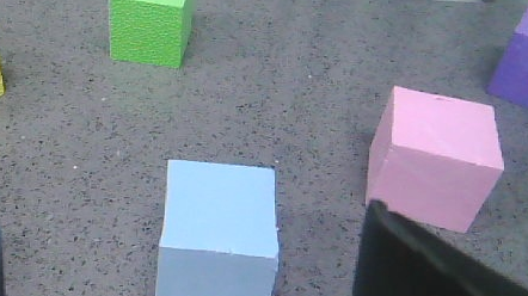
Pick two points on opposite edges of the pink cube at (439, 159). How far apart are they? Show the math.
Physical span ≈ 7.9 cm
Endpoints: (373, 143), (499, 175)
Span in pixels = √((499 - 373)² + (175 - 143)²) = 130 px
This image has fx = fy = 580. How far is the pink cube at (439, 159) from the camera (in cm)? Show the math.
Depth = focal length · physical span / span in pixels = 580 · 7.9 / 130 = 35.2 cm
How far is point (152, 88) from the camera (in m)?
0.470
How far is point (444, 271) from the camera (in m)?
0.082
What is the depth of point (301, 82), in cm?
48.8
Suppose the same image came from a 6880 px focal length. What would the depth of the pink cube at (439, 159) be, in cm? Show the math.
Depth = focal length · physical span / span in pixels = 6880 · 7.9 / 130 = 418.1 cm
